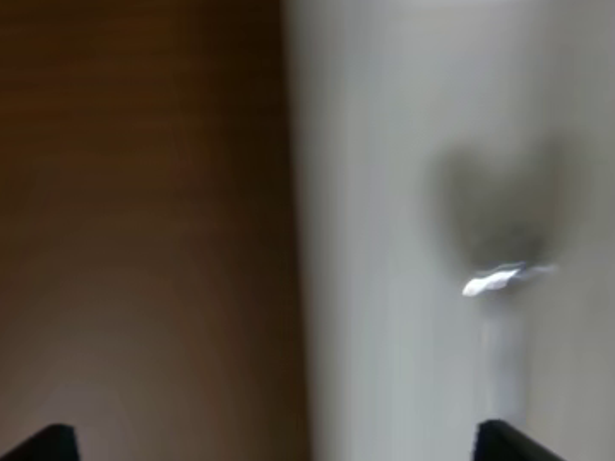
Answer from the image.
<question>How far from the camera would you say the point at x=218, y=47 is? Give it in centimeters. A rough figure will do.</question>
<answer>17 centimeters</answer>
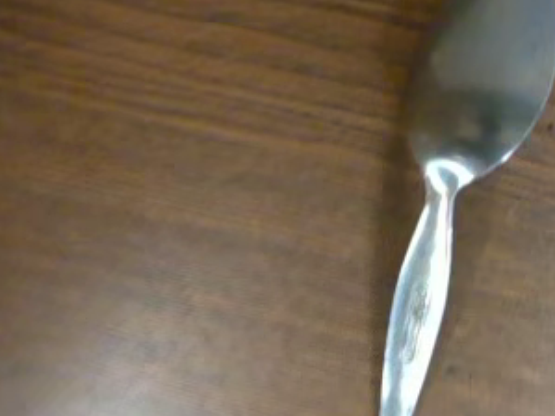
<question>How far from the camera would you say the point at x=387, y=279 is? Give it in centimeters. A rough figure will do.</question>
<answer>14 centimeters</answer>
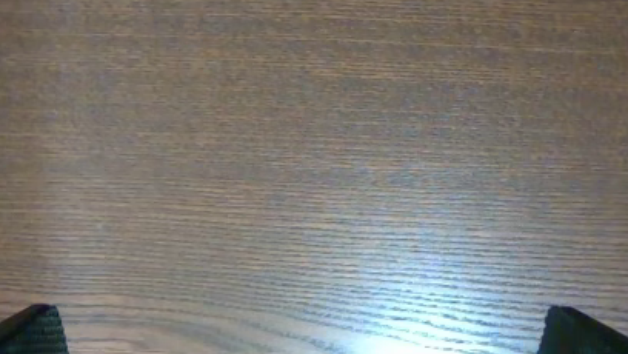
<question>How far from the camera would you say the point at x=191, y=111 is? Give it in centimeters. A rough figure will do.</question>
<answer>22 centimeters</answer>
